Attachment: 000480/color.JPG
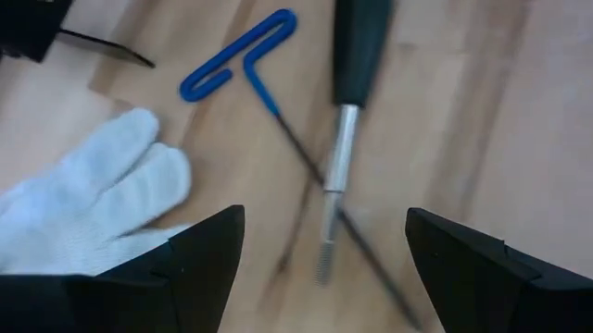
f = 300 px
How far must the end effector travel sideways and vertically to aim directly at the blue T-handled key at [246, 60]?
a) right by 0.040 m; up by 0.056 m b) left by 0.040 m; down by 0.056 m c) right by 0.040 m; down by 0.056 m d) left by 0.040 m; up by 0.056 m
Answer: d
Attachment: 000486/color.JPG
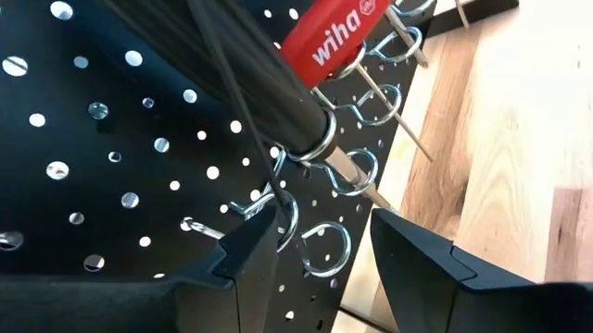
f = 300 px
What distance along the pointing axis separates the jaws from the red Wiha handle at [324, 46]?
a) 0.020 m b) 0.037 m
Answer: b
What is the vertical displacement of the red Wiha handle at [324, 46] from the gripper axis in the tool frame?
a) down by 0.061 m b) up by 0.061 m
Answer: b
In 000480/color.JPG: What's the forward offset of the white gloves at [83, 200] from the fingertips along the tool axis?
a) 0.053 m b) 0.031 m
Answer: a
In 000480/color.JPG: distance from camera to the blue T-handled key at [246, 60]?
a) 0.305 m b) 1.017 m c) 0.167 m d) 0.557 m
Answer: c
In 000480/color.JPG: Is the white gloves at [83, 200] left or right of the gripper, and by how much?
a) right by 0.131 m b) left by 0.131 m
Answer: b
